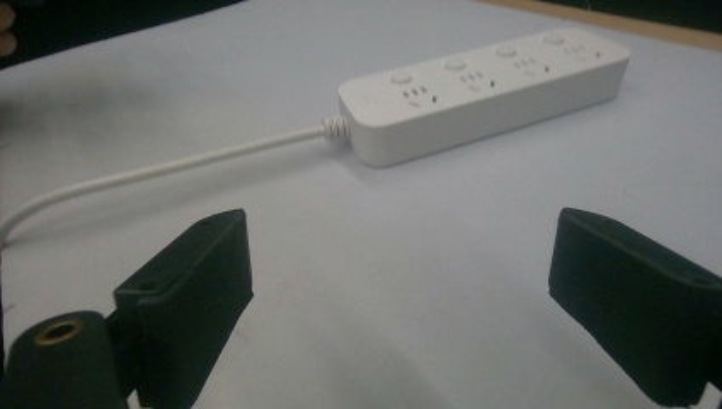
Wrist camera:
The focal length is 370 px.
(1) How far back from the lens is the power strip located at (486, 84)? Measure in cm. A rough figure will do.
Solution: 24 cm
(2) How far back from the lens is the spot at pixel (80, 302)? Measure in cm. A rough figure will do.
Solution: 18 cm
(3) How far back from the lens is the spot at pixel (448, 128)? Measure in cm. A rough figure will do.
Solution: 23 cm
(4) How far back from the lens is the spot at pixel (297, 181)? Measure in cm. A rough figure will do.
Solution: 23 cm
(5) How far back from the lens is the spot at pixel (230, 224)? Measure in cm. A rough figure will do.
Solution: 8 cm
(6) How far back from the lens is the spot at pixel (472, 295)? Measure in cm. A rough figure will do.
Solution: 17 cm
